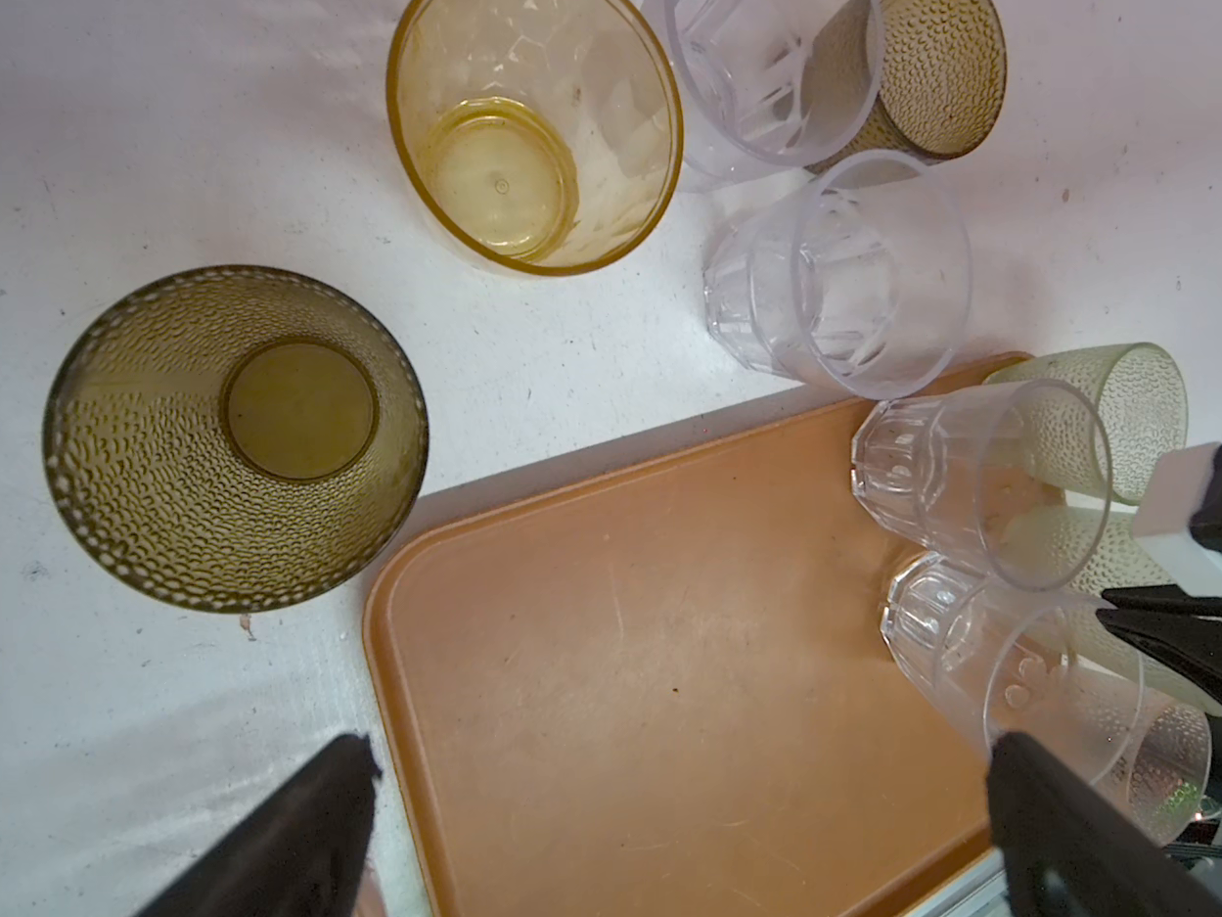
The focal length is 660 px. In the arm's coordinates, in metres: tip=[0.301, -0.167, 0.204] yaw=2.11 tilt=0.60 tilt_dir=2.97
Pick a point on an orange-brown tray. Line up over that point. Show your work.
Orange-brown tray: at (691, 791)
Spot straight below the gripper: (483, 528)
Error right in the picture ≈ 0.096 m
Error up in the picture ≈ -0.126 m
Picture right, in the arm's axes = (cos(yaw), sin(yaw)) = (cos(2.11), sin(2.11)) = (-0.513, 0.858)
Picture up, in the arm's axes = (-sin(yaw), cos(yaw)) = (-0.858, -0.513)
Move = error right · picture right + error up · picture up = 0.096 · (-0.513, 0.858) + (-0.126) · (-0.858, -0.513) = (0.059, 0.147) m
New position = tip + move = (0.301, -0.167) + (0.059, 0.147) = (0.360, -0.020) m
Length of the move = √(0.059² + 0.147²) = 0.158 m
Lined up before the move (within 0.02 m)? 0.158 ≥ 0.02, so no
